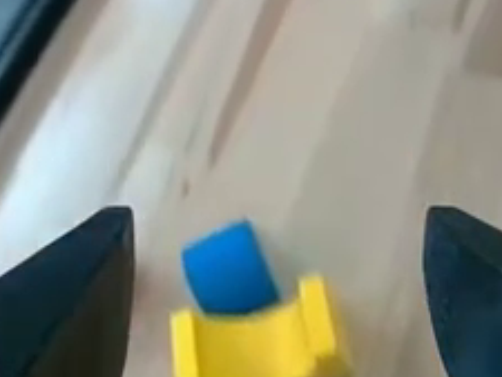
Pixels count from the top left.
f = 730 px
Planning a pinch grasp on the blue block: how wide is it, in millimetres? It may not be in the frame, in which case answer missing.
It's about 33 mm across.

